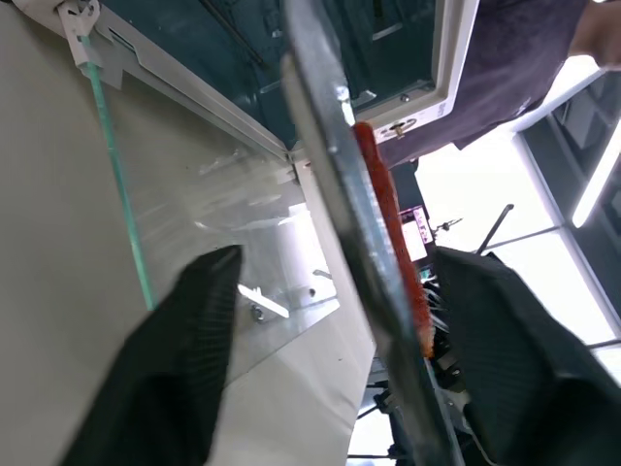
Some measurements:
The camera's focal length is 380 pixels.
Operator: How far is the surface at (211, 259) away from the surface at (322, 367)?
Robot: 256 millimetres
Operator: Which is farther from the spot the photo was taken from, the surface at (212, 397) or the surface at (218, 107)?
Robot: the surface at (218, 107)
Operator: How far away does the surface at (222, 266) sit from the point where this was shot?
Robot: 89 millimetres
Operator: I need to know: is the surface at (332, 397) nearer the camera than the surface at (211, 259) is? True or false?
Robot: false
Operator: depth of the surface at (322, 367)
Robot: 322 millimetres
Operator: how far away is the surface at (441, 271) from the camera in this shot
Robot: 93 millimetres
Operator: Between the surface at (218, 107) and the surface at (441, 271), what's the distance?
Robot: 224 millimetres
